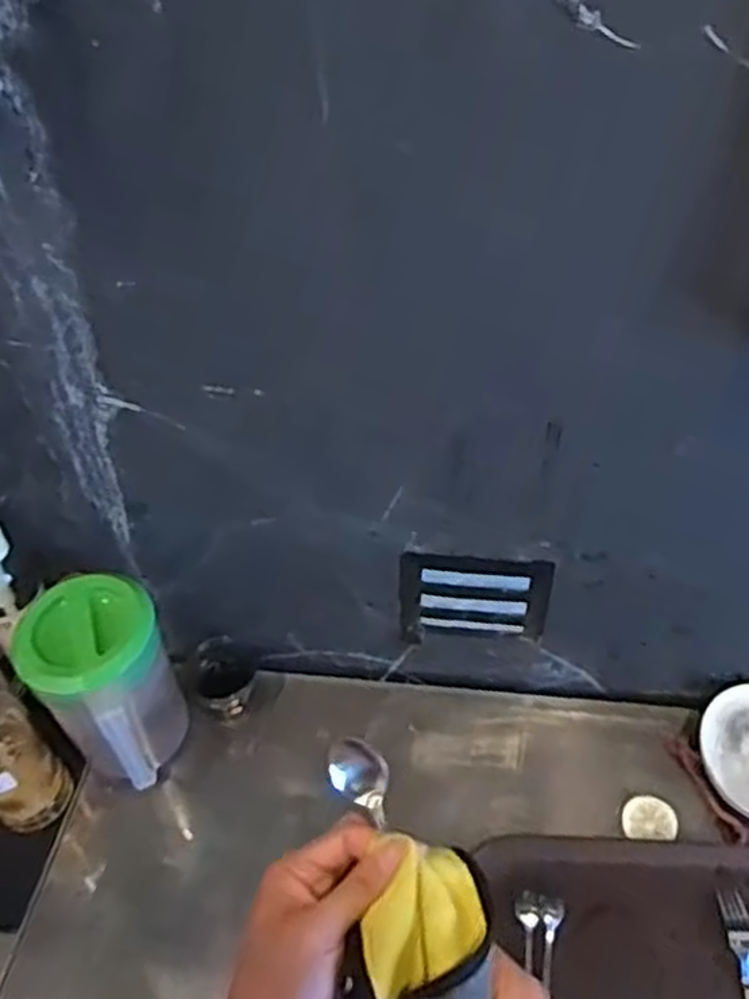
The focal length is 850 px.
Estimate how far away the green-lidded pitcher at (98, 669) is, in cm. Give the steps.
Edges: (43, 591), (177, 755)
Physical size ≈ 21.6 cm
Size in pixels = √((177 - 43)² + (755 - 591)²) = 212 px
Depth = focal length · physical size / size in pixels = 850 · 21.6 / 212 = 86.6 cm
